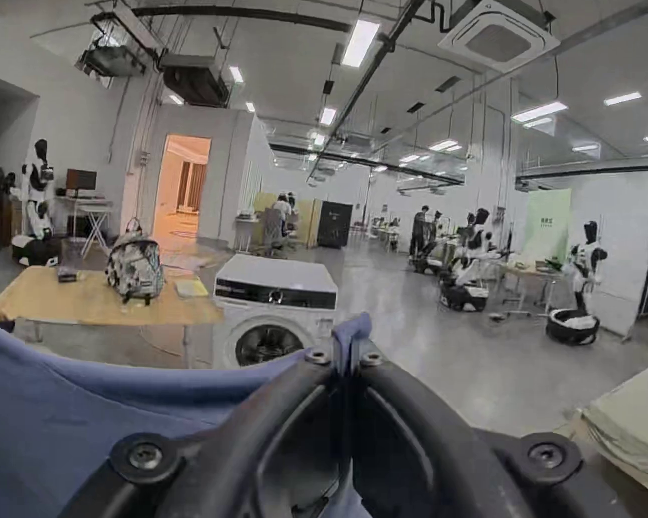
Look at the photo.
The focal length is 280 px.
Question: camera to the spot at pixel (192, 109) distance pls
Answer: 5.40 m

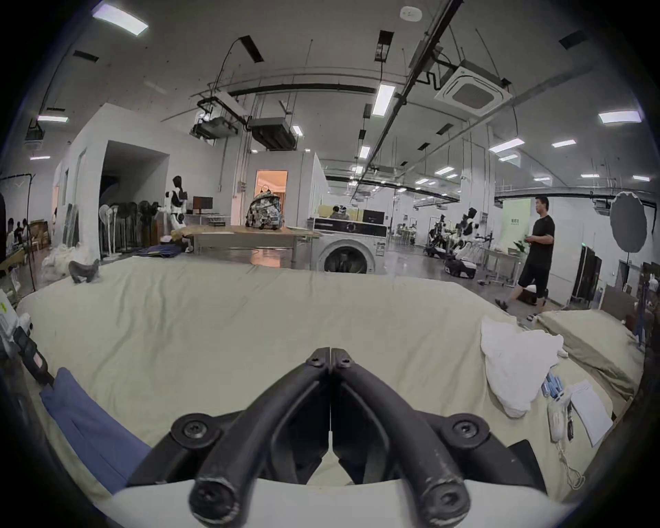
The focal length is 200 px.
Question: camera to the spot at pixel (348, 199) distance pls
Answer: 7.99 m

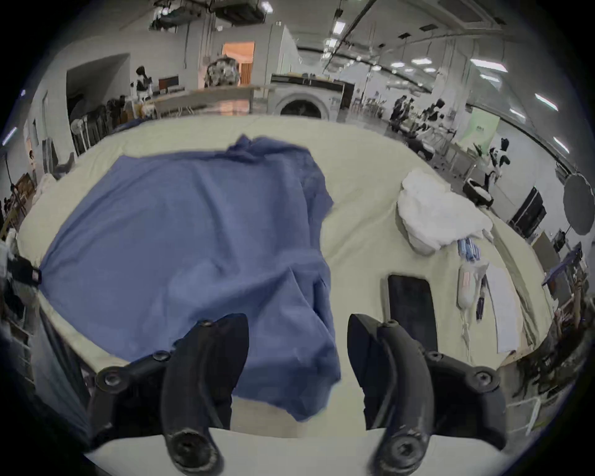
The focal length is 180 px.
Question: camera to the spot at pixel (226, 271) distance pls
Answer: 0.19 m

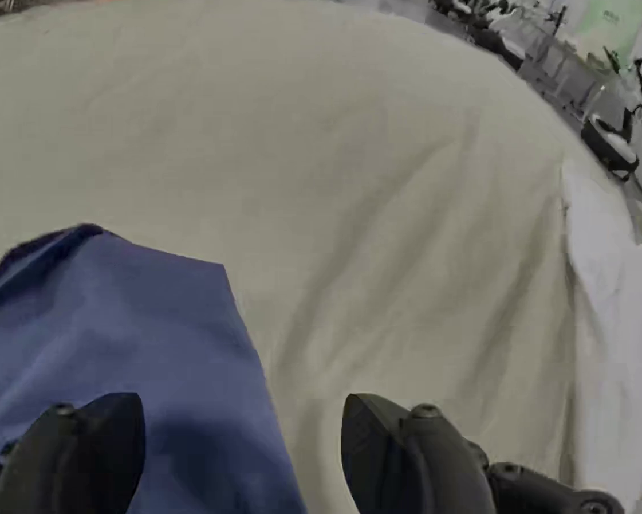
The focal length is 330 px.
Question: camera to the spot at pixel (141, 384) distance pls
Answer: 0.15 m

